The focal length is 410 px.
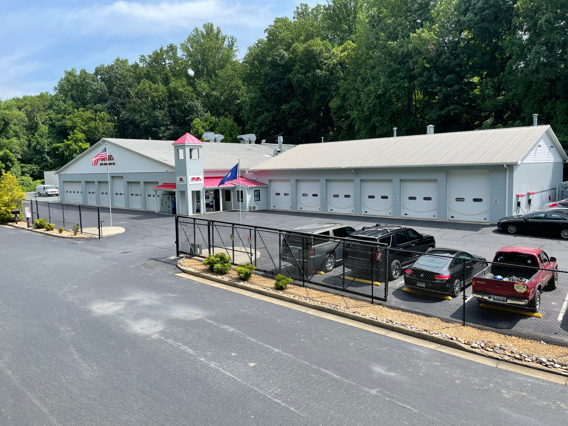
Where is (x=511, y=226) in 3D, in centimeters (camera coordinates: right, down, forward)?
(1288, 76, 2339)

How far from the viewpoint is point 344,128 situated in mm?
61219

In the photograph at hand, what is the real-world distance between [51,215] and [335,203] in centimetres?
2649

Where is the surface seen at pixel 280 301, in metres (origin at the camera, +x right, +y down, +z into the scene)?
(-0.11, 2.78, 12.97)

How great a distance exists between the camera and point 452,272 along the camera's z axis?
12.5 metres

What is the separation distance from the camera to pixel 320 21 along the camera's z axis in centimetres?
7581

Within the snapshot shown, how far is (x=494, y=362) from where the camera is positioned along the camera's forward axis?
28.2 feet

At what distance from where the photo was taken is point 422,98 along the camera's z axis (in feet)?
174

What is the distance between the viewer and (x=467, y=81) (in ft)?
154

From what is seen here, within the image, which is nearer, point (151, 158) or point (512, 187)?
point (512, 187)

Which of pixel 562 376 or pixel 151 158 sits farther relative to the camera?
pixel 151 158

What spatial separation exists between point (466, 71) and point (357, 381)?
47729 mm

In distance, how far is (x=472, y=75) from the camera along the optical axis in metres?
46.7

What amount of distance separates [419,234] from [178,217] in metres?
11.1

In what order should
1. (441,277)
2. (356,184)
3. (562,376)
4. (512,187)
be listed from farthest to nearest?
1. (356,184)
2. (512,187)
3. (441,277)
4. (562,376)

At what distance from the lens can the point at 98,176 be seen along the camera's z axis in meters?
47.7

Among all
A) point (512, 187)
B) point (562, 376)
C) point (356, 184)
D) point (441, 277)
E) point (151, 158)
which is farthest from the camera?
point (151, 158)

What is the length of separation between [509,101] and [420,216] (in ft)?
76.6

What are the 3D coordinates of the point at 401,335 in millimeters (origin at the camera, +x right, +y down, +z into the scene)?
(2888, 2990, 10117)

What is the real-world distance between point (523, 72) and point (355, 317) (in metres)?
40.3

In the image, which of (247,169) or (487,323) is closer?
(487,323)

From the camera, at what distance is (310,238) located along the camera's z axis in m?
13.9

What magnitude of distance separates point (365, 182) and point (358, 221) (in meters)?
4.73
